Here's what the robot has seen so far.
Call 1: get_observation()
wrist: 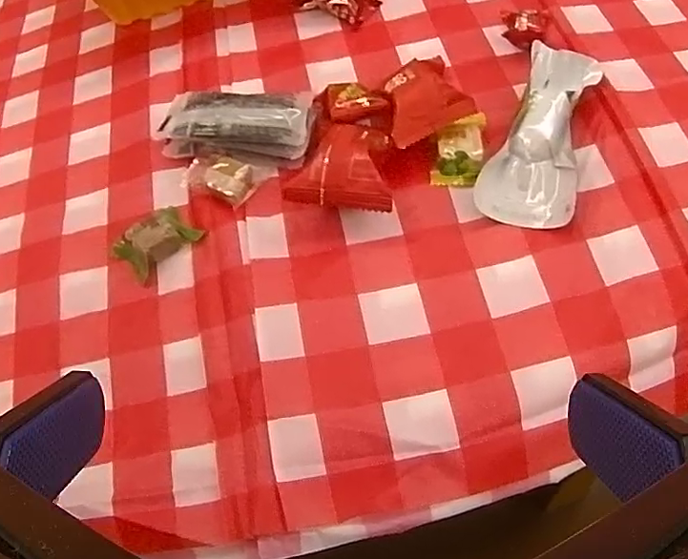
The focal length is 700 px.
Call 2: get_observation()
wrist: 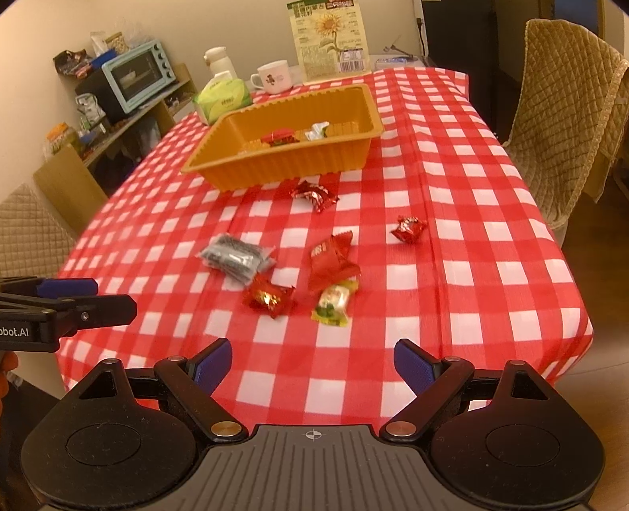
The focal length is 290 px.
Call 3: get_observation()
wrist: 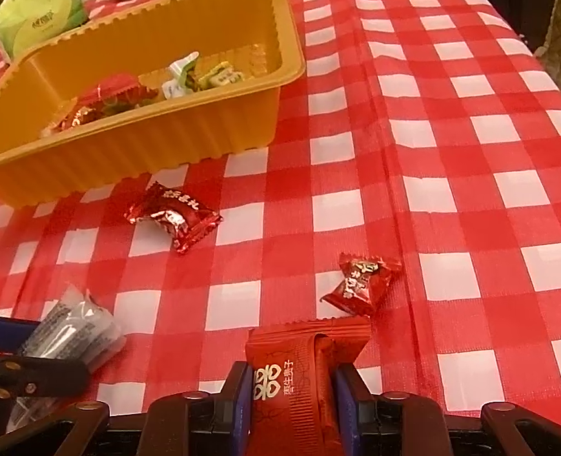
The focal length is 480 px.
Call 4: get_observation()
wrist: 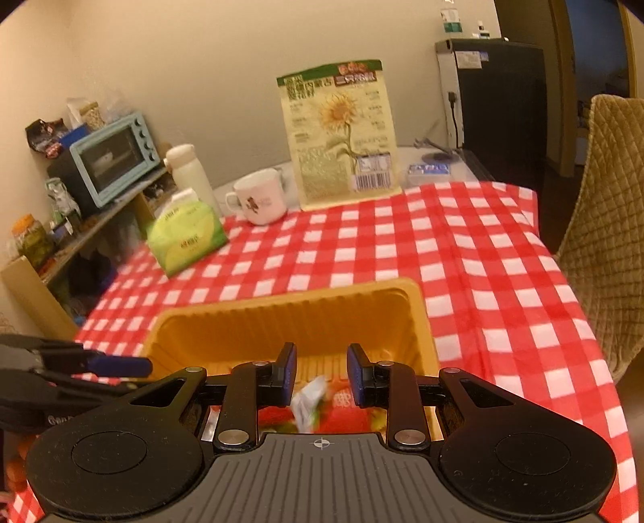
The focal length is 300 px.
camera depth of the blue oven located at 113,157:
1003 mm.
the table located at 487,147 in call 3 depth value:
280 mm.
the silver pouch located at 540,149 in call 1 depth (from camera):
339 mm.
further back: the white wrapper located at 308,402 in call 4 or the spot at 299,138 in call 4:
The spot at 299,138 in call 4.
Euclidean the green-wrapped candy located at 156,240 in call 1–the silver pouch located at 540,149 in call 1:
199 mm.
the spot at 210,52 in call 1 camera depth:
442 mm.
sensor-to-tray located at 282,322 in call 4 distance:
283 mm.
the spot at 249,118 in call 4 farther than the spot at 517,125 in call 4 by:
442 mm.
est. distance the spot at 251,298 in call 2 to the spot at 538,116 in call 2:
987 mm.
